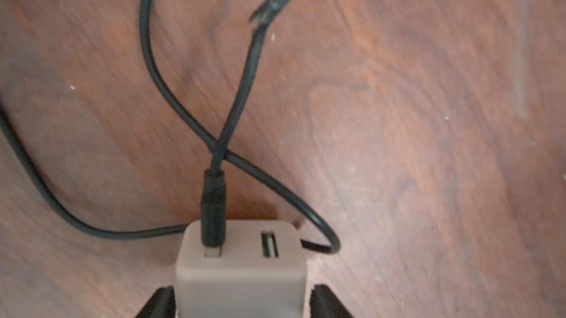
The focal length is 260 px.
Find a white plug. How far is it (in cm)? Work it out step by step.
Location: (238, 291)
Endpoints: (175, 296), (304, 296)
Size in the image = 304 - 175 = 129 px
Real size ~ 4.1 cm
Depth = focal length * real size / size in the image = 260 * 4.1 / 129 = 8.3 cm
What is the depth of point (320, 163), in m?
0.102
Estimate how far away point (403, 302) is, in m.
0.119
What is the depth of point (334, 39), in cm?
9.0
